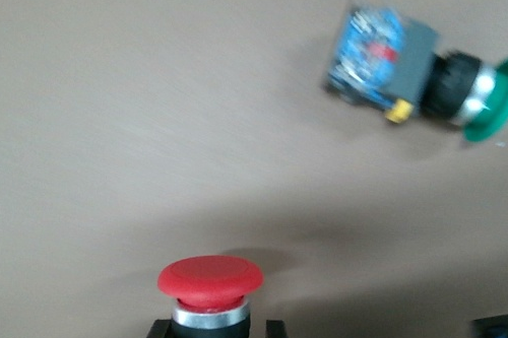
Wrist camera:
Input: wondering how long the red-capped button at 209,283 is
[centimetres]
Output: 3.7 cm
Input: camera to the red-capped button at 209,283 distance pls
[centimetres]
Output: 13.4 cm
